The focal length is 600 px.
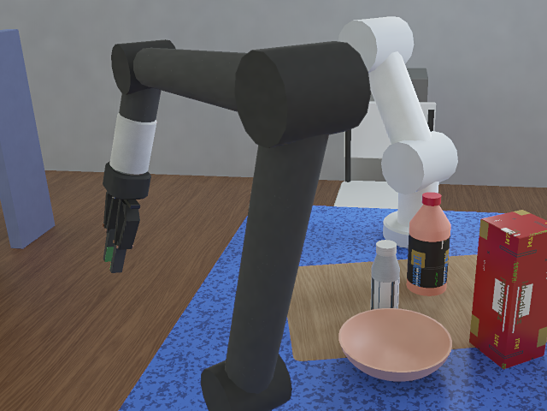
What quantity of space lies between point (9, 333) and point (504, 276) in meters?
2.397

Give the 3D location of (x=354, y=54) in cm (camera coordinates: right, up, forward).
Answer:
(5.5, 10.3, 40.6)

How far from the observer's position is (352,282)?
1.033m

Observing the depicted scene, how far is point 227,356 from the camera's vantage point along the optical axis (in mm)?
575

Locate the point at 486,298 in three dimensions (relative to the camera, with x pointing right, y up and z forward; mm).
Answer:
(290, -126, 799)

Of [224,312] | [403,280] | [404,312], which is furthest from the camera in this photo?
[403,280]

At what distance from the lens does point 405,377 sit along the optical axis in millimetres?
739

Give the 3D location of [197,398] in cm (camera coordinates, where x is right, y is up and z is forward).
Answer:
(-9.7, -24.7, 77.0)

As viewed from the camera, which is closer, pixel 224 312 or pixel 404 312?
pixel 404 312

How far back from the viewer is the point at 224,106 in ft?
1.691

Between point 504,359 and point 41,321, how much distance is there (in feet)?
7.742

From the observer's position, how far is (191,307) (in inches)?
38.62

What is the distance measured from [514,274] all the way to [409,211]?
16.41 inches

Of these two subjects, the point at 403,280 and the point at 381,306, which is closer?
the point at 381,306

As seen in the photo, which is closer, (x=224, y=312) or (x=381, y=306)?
(x=381, y=306)

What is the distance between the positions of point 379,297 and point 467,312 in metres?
0.158

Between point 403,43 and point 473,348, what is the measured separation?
59.1 centimetres

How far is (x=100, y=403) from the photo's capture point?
2160 mm

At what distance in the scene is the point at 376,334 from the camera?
863 millimetres

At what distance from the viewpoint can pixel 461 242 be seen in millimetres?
1166

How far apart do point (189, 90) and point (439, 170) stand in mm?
664

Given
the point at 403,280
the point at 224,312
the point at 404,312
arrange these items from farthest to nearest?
1. the point at 403,280
2. the point at 224,312
3. the point at 404,312

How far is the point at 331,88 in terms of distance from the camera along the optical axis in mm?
390
